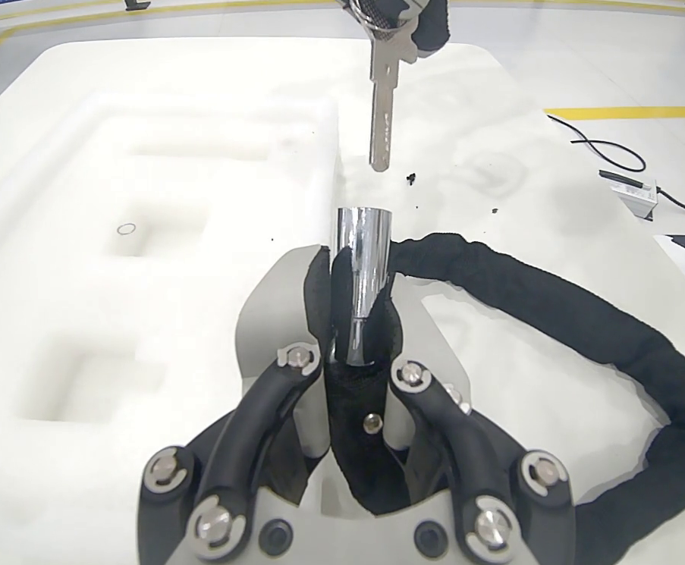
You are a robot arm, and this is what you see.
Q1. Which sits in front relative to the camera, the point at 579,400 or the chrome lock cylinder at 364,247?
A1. the chrome lock cylinder at 364,247

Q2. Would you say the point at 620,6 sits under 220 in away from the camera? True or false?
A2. true

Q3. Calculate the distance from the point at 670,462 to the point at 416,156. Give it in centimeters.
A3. 28.2 cm

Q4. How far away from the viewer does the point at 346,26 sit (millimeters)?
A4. 2223 mm

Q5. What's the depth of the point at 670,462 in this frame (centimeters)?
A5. 15.9 cm

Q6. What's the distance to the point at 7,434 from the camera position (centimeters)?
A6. 14.1 cm

